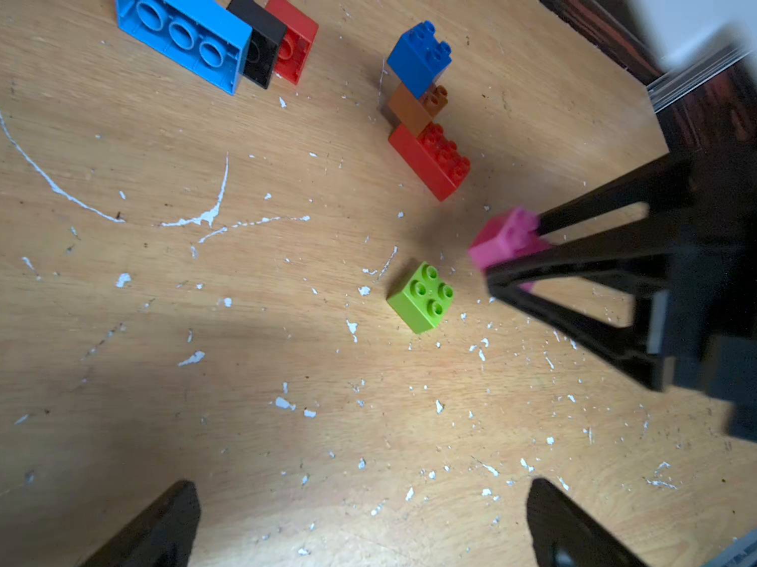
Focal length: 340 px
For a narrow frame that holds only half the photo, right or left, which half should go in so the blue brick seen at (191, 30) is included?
left

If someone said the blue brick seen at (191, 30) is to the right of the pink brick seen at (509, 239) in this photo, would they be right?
no

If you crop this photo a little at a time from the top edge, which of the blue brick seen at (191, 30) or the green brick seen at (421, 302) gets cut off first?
the blue brick

